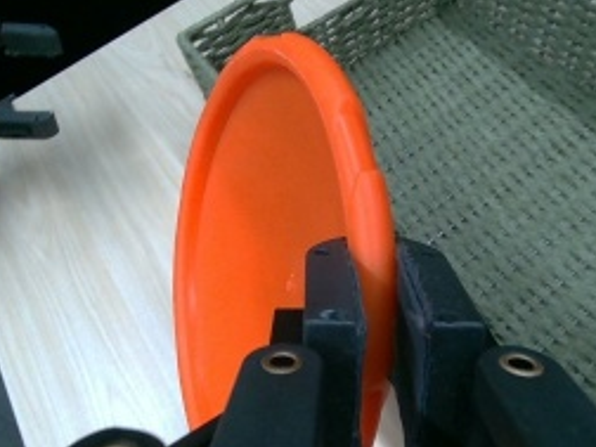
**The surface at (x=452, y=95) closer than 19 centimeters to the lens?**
no

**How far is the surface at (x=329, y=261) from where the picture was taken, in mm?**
92 millimeters

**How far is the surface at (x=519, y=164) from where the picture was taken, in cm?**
38.6 centimeters

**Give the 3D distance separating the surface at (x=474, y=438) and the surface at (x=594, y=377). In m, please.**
0.285 meters

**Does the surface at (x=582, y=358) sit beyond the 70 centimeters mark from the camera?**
no

